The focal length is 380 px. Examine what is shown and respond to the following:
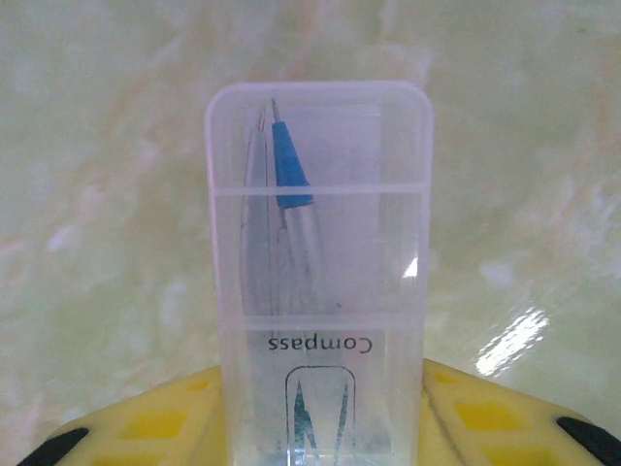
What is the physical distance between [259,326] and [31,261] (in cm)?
13.5

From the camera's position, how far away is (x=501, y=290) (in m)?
0.13

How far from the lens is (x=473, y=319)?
0.425 feet

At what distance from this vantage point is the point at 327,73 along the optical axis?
12.8 centimetres

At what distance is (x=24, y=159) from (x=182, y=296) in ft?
0.28

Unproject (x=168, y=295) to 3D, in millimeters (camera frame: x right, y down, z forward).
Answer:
(-56, 24, 147)

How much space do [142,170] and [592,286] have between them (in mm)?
163

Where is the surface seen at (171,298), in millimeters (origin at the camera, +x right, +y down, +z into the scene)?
(-55, 25, 147)

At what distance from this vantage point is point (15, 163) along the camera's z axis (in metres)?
0.15

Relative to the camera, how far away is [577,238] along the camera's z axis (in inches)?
4.78

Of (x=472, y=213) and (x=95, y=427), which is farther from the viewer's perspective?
(x=472, y=213)

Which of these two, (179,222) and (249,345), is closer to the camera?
(249,345)

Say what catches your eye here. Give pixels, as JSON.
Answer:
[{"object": "clear plastic compass case", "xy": [320, 262]}]

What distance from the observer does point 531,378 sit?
0.13 metres

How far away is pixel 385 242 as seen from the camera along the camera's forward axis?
0.07m

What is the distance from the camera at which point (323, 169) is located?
7.0 centimetres

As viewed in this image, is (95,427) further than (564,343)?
No

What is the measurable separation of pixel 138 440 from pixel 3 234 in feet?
0.46
